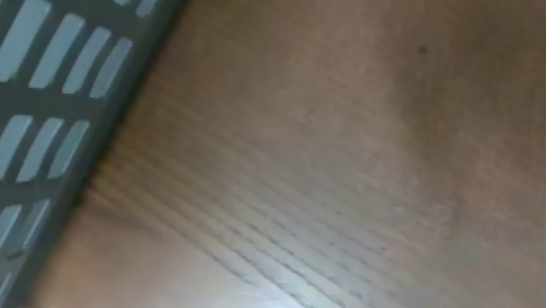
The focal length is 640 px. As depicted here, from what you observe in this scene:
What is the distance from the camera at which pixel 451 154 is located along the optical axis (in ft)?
0.880

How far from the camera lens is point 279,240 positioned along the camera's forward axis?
0.282 metres

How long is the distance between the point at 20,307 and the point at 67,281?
2.9 centimetres

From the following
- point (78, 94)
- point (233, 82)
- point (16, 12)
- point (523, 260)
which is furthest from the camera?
point (233, 82)

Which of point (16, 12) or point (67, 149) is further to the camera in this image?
point (67, 149)

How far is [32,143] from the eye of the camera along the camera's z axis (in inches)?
8.58

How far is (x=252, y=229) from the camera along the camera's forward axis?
0.933ft

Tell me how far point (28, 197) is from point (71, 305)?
8.6 cm

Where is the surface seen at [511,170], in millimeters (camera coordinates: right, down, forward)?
(99, 7, 263)

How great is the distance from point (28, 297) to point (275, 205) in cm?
13.3

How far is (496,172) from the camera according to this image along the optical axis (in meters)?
0.264

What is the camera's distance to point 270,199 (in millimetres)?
284

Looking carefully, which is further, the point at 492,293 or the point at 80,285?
the point at 80,285

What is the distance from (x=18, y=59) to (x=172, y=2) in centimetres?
10.2

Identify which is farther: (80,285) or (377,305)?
(80,285)

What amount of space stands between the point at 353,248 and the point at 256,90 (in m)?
0.082

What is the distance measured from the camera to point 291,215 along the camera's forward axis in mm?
281

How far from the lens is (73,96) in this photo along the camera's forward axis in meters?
0.228

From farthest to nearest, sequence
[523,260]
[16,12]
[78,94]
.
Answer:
1. [523,260]
2. [78,94]
3. [16,12]

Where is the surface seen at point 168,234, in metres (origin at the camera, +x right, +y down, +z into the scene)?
(-0.049, 0.038, 0.293)

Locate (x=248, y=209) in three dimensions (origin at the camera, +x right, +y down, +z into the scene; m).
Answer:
(-0.011, 0.025, 0.285)

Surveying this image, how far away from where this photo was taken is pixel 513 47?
266 mm

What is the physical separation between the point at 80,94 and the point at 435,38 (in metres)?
0.146
